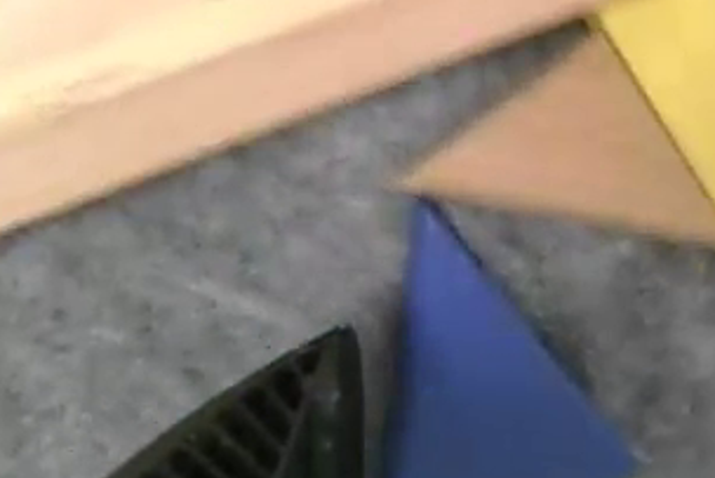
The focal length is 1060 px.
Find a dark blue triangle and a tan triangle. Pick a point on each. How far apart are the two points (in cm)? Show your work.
Dark blue triangle: at (502, 455), depth ≈ 13.9 cm
Tan triangle: at (575, 144), depth ≈ 13.5 cm
Offset in the image plane ≈ 4.2 cm
Depth offset = 13.9 - 13.5 = 0.4 cm
Total distance = sqrt(offset in the image plane^2 + depth offset^2) = sqrt(4.2^2 + 0.4^2) = 4.2 cm
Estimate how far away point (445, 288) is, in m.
0.134
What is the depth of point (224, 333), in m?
0.136
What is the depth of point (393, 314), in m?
0.141
